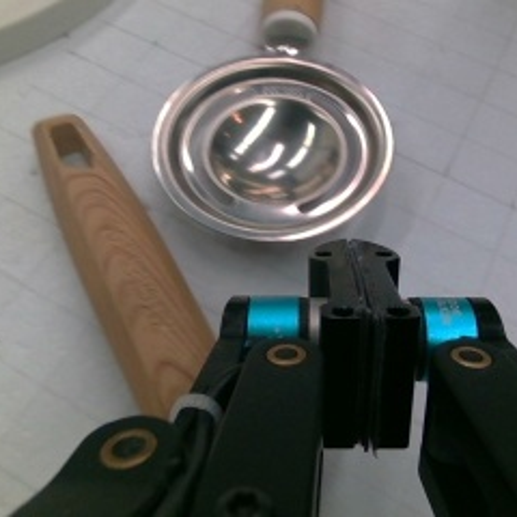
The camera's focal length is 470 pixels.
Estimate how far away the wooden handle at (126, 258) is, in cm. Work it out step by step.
Physical size ≈ 2.3 cm
Edges: (82, 279), (163, 242)
Size in pixels = √((163 − 82)² + (279 − 242)²) = 89 px
Depth = focal length × physical size / size in pixels = 470 × 2.3 / 89 = 12.1 cm
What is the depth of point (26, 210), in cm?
14.4
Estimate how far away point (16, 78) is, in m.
0.165
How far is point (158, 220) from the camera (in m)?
0.145
